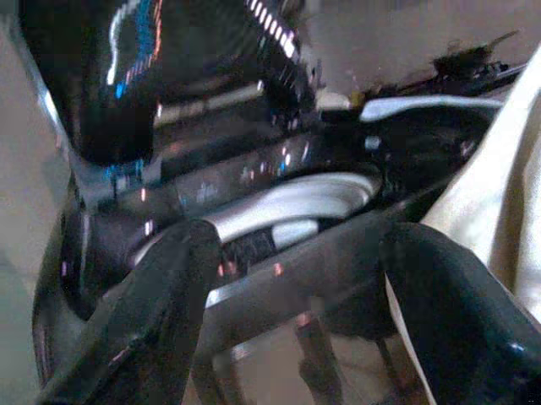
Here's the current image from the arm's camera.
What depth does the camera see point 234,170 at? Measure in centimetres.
About 62.4 cm from the camera.
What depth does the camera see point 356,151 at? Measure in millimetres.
Approximately 654 mm.
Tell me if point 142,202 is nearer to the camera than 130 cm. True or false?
True.
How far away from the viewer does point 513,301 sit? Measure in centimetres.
About 6.4 cm.
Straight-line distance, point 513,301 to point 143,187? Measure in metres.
0.541 m or so.
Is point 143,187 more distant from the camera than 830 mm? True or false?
False.
